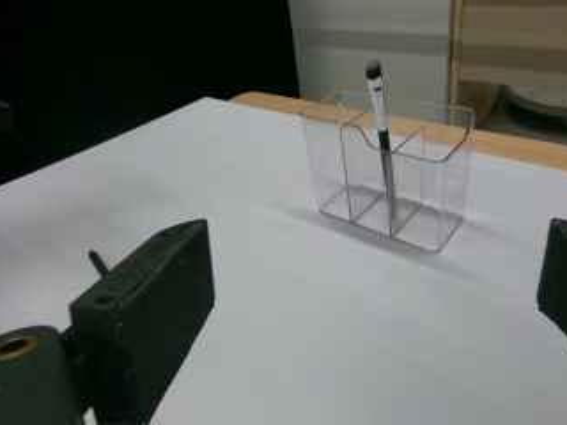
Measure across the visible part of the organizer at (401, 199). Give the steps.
True size: about 13.1 cm
Opposite edges: (311, 160), (467, 182)
Size in pixels = sqrt((467 - 311)^2 + (182 - 160)^2) = 158 px
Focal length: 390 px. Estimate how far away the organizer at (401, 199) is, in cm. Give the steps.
Distance from the camera = focal length * true size / size in pixels = 390 * 13.1 / 158 = 32.3 cm
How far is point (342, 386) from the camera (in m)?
0.229
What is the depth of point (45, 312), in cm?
30.4
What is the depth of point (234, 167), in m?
0.471
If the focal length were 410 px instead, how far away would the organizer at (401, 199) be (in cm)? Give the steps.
Distance from the camera = focal length * true size / size in pixels = 410 * 13.1 / 158 = 34.0 cm
